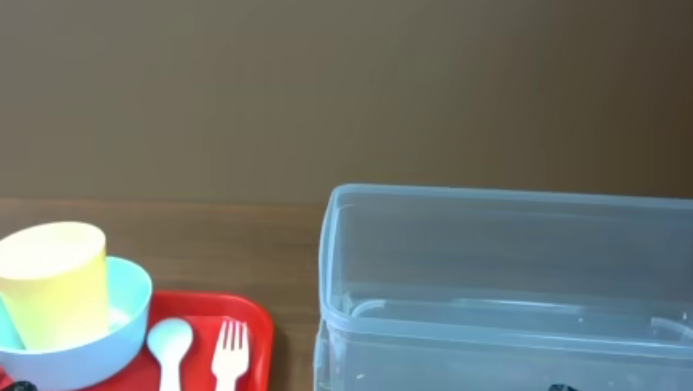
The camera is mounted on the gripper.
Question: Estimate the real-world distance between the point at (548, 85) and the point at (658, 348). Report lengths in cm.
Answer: 37.5 cm.

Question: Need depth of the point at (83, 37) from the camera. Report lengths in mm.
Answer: 536 mm.

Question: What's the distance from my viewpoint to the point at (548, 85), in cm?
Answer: 57.4 cm.

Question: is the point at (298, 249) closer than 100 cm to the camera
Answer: Yes.

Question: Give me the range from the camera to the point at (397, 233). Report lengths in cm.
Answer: 41.8 cm.

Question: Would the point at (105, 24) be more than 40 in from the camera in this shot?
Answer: No.

